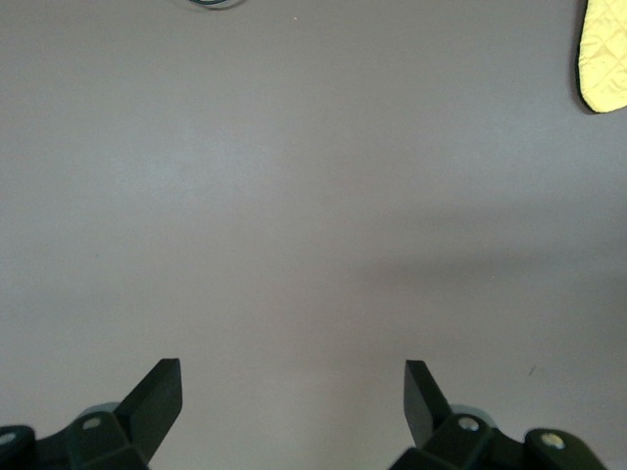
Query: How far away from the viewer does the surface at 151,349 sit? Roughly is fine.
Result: Roughly 25 in
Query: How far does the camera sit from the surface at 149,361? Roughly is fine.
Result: Roughly 25 in
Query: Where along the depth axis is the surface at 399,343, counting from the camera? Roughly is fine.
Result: Roughly 25 in
